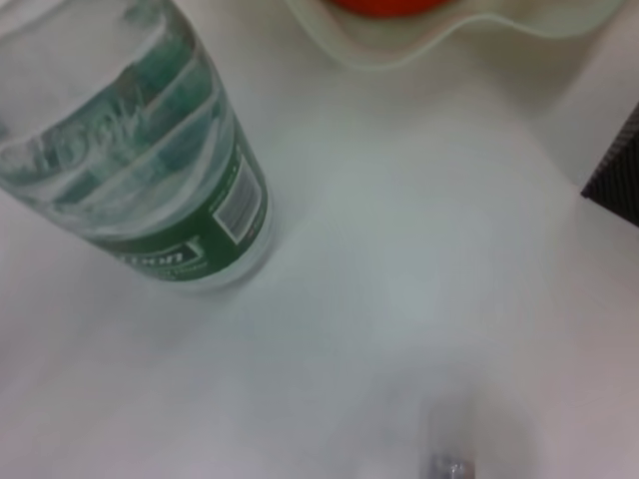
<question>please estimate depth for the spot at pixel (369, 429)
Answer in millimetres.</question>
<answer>around 217 millimetres</answer>
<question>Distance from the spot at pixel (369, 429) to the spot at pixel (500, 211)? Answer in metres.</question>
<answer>around 0.098 metres</answer>
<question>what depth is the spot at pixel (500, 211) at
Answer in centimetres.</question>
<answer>around 23.8 centimetres</answer>
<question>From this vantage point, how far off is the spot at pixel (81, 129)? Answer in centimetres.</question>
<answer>around 12.3 centimetres</answer>
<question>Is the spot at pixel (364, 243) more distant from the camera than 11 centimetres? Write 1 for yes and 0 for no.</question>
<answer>1</answer>
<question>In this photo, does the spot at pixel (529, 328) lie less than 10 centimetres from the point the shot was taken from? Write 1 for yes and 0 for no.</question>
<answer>0</answer>
